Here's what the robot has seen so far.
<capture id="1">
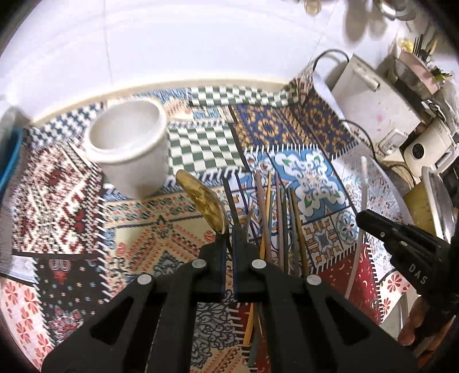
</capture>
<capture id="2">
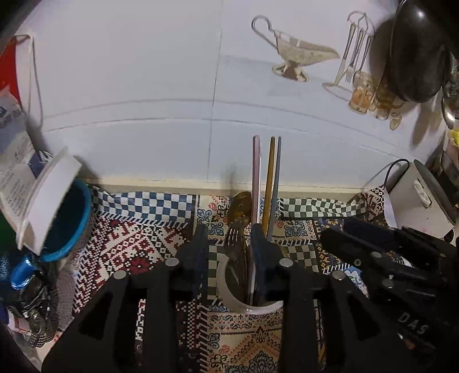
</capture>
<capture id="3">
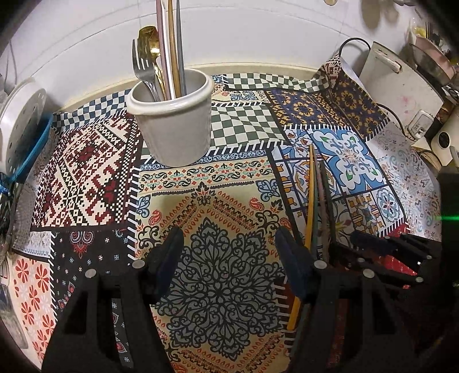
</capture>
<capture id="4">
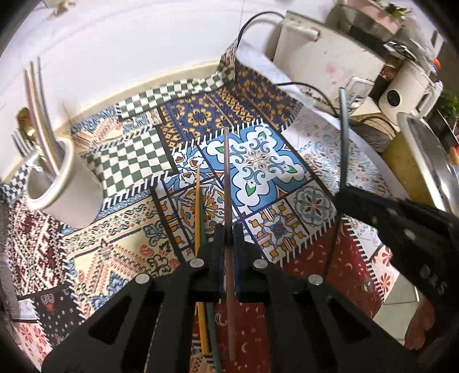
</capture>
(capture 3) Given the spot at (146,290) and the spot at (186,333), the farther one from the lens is the spot at (186,333).
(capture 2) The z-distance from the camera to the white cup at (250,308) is 5.9 inches.
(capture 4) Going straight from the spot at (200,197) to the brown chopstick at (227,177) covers 2.9 inches.
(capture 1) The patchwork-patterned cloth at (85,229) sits 6.5 inches from the camera.
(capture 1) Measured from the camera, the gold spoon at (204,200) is 5.0 inches away.
